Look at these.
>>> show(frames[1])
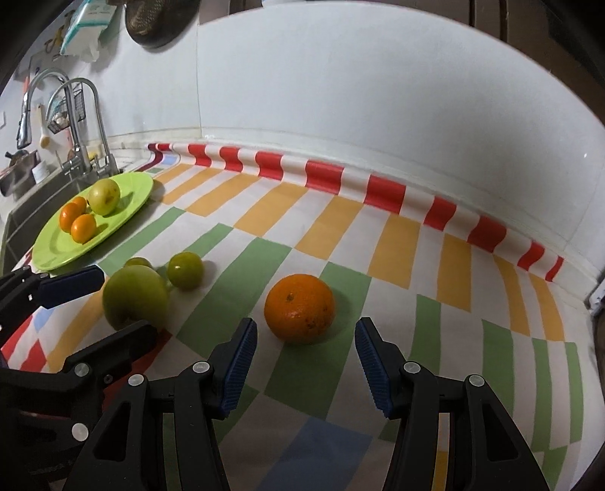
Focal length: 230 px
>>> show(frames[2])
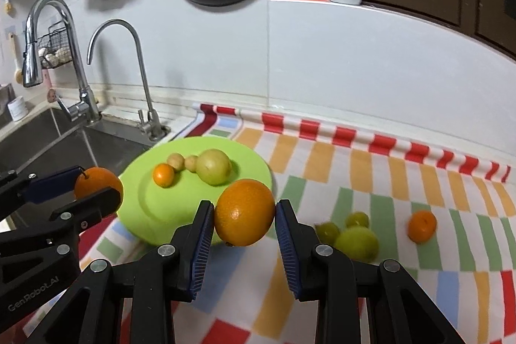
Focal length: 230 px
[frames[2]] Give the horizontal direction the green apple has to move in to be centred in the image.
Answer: left
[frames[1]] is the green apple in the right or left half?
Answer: left
